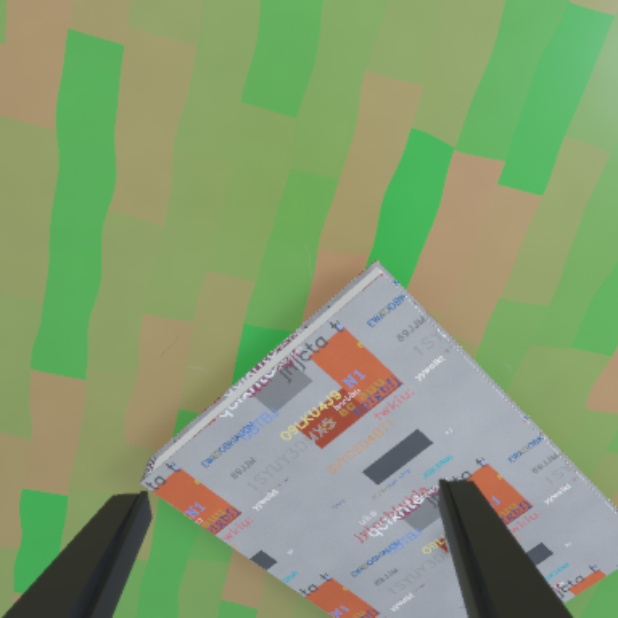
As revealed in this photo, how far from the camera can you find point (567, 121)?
0.169 m

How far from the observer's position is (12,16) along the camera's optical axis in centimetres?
15.5

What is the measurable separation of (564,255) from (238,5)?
0.141 meters

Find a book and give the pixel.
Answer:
(372, 470)

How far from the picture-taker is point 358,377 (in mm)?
193

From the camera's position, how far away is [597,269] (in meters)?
0.193

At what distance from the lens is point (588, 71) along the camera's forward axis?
163 millimetres

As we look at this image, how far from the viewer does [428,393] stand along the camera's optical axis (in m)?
0.197

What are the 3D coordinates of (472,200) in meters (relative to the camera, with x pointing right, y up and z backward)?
(0.058, 0.039, -0.181)

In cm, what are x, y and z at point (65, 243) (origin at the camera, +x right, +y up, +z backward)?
(-8.3, 2.3, -18.5)

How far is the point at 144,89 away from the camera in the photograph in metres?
0.164

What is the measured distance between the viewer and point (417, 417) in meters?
0.201
